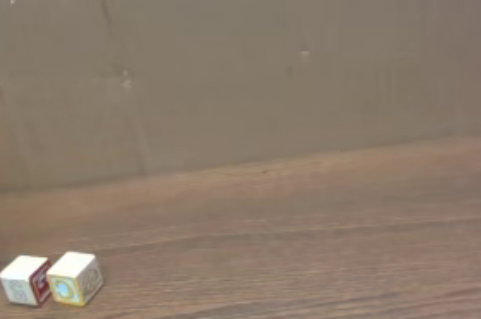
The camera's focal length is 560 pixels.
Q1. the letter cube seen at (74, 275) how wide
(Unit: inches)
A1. ~1.8 inches

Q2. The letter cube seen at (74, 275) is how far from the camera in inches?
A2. ~17.0 inches

